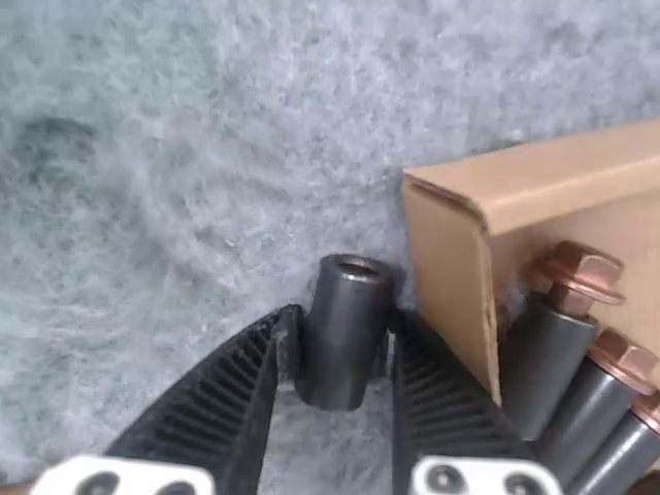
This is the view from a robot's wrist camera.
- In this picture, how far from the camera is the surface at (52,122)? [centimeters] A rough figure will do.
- 9 centimeters
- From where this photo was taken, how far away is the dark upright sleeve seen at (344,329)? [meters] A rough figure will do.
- 0.10 meters
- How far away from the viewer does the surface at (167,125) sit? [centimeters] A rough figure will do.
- 10 centimeters
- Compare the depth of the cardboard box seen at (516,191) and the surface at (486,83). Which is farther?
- the surface at (486,83)
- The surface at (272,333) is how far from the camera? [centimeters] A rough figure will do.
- 10 centimeters
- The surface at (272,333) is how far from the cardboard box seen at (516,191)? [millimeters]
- 60 millimeters
